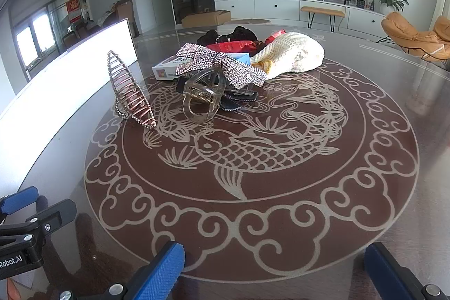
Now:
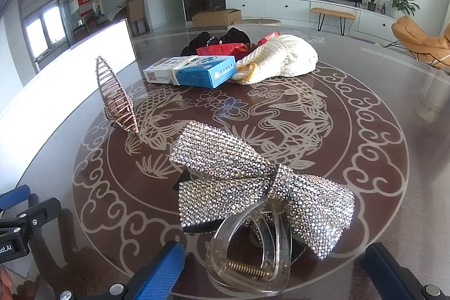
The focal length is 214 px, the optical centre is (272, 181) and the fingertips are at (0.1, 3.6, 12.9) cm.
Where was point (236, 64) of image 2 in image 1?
[250, 61]
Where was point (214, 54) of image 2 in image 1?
[224, 51]
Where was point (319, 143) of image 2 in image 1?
[339, 131]
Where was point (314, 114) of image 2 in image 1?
[330, 106]
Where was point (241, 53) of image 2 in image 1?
[251, 50]
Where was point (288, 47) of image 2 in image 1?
[299, 44]
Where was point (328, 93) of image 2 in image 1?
[338, 86]
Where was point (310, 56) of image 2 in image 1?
[318, 53]
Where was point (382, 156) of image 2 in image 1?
[394, 142]
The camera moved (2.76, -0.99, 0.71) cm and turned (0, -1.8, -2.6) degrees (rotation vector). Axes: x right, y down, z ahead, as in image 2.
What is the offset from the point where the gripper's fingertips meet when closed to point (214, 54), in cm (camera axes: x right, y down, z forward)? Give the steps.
In image 1: (224, 51)
Lens distortion: too large to triangulate
Estimated depth ≈ 24.0 cm
Right of the camera ≈ -7.8 cm
Down from the camera ≈ -17.0 cm
Offset = (right, down, depth) − fingertips = (-7.8, -17.0, 24.0) − (0.1, 3.6, 12.9) = (-7.9, -20.6, 11.1) cm
If I closed now, would that point be between the fingertips? no
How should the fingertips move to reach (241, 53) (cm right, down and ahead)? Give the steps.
In image 1: (251, 50)
Lens distortion: too large to triangulate
Estimated depth ≈ 24.0 cm
Right of the camera ≈ -4.0 cm
Down from the camera ≈ -16.7 cm
Offset = (right, down, depth) − fingertips = (-4.0, -16.7, 24.0) − (0.1, 3.6, 12.9) = (-4.1, -20.3, 11.1) cm
If I closed now, would that point be between the fingertips? no
